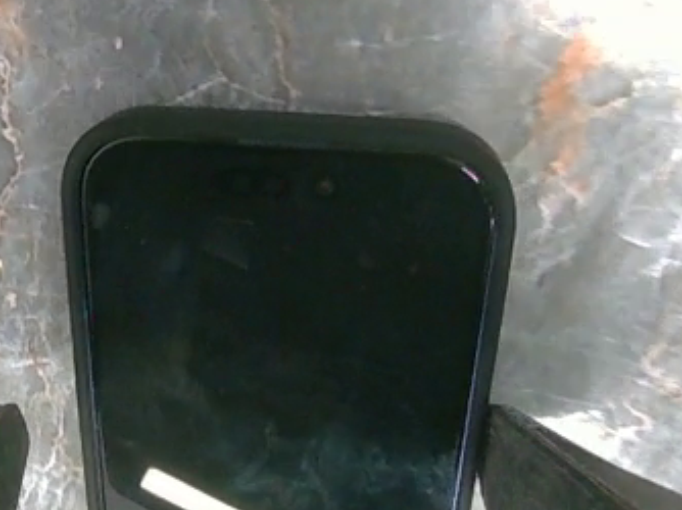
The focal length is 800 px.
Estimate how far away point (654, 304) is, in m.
0.138
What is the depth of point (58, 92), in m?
0.141
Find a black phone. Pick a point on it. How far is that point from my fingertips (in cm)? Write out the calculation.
Where the fingertips would meet: at (249, 423), depth ~ 14.9 cm
Black phone: at (288, 278), depth ~ 13.6 cm
Forward = object depth - fingertip depth = 13.6 - 14.9 = -1.3 cm
Right of the fingertips ~ 0.7 cm
Down from the fingertips ~ -2.6 cm
Straight-line distance = sqrt(forward**2 + right**2 + down**2) = sqrt((-1.3)**2 + 0.7**2 + (-2.6)**2) = 3.0 cm
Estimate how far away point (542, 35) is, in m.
0.124
